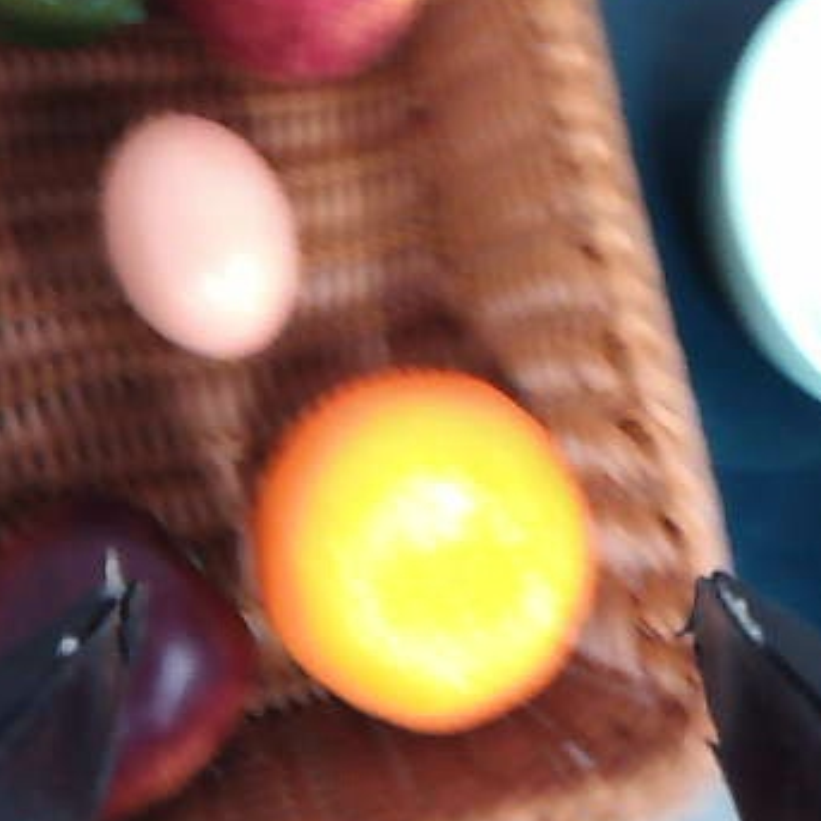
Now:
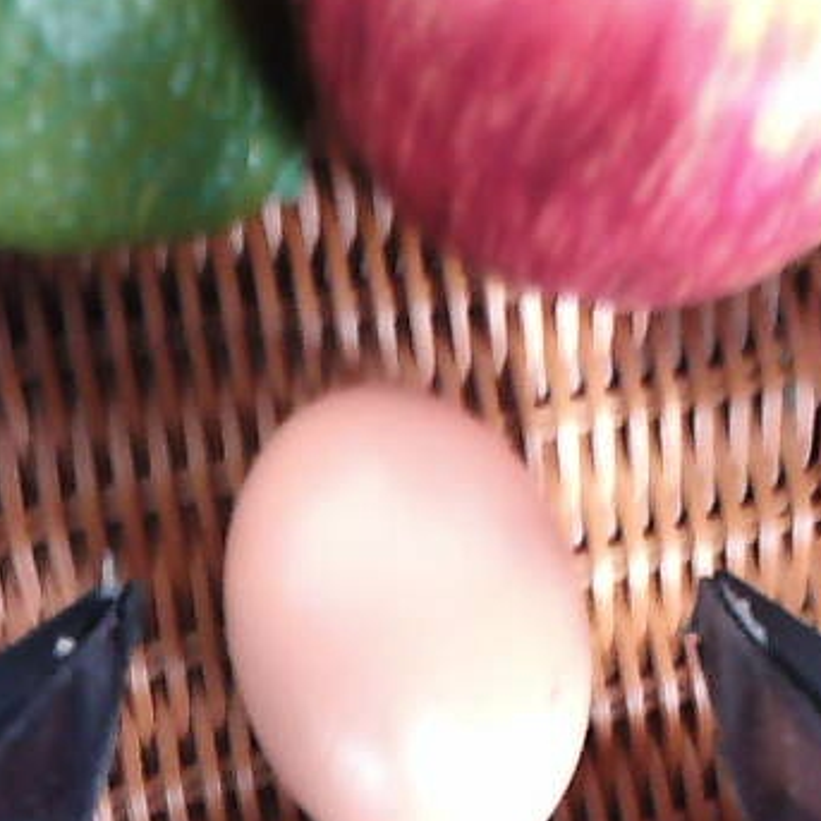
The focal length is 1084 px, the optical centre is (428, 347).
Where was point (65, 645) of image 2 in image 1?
on the gripper
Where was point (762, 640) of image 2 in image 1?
on the gripper
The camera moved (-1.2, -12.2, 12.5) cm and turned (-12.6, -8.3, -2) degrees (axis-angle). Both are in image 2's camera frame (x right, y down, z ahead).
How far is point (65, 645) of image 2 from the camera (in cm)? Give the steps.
Match in image 1: it moves with the camera, so can't triangulate
Depth ≈ 10.7 cm
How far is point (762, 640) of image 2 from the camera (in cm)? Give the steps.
Match in image 1: it moves with the camera, so can't triangulate
Depth ≈ 10.7 cm
